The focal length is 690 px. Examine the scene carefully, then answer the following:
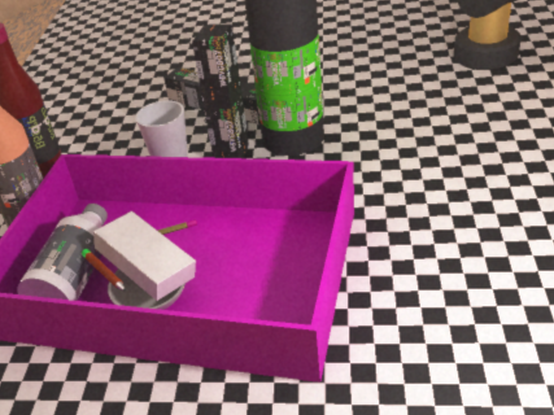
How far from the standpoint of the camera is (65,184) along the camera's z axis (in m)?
0.900

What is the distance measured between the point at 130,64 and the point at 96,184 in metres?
0.415

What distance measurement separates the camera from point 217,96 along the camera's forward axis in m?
0.903

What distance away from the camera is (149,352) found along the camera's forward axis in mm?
695

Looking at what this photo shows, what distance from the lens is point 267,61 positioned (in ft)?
2.919

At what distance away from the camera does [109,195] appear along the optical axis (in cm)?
92.0

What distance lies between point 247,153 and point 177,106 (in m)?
0.121

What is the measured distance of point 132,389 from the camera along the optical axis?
676 mm

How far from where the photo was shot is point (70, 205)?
915 mm

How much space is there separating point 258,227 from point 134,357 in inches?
9.20

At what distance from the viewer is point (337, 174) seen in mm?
826

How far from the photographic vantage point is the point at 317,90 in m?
0.934

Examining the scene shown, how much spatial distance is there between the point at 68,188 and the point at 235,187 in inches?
9.09

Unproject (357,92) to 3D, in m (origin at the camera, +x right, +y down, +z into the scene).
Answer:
(0.119, -0.173, 1.085)

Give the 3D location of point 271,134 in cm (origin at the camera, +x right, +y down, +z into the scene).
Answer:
(-0.8, -10.0, 96.1)

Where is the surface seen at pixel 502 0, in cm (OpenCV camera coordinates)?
(31.0, -28.6, 103.3)
